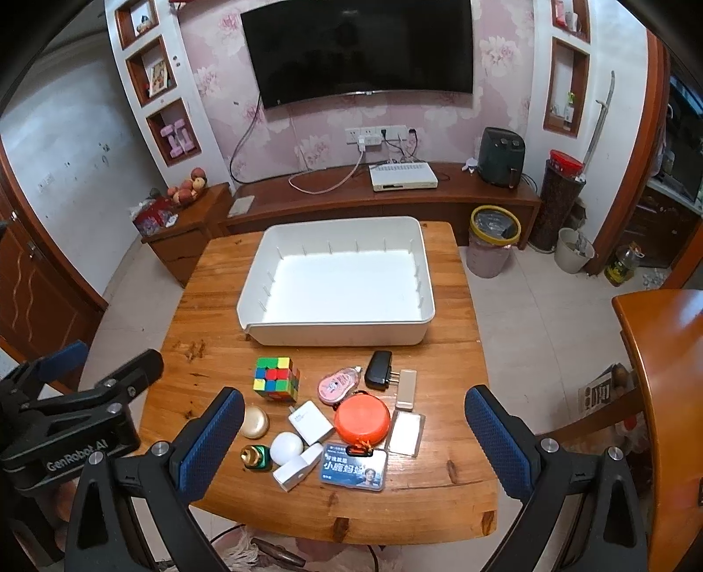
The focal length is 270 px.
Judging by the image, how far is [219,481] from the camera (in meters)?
0.331

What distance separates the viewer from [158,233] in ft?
3.676

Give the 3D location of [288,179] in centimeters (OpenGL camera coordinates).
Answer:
(-39.3, 76.5, -141.1)

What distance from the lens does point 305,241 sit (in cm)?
55.4

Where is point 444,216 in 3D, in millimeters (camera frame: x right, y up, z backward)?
(448, 474, -1255)

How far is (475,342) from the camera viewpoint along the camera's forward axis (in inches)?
16.85

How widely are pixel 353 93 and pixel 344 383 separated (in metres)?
1.309

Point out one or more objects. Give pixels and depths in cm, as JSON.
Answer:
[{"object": "colour cube", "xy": [276, 379], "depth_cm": 37.3}, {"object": "wooden table", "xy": [207, 286], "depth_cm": 57.2}, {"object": "black plug", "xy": [379, 375], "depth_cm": 39.2}, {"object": "orange round case", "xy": [361, 418], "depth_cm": 33.9}, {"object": "white set-top box", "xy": [403, 176], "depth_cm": 119.9}, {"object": "blue card box", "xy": [354, 469], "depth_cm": 30.9}]

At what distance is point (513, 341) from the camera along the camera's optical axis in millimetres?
1078

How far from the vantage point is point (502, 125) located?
110.4 centimetres

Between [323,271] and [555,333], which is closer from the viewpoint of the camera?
[323,271]

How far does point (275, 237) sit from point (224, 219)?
96.3 centimetres

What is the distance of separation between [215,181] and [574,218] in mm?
2172

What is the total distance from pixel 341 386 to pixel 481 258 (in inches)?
42.87

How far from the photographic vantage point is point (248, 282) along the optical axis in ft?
1.465

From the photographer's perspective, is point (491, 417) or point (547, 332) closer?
point (491, 417)

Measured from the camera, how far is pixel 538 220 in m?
1.242
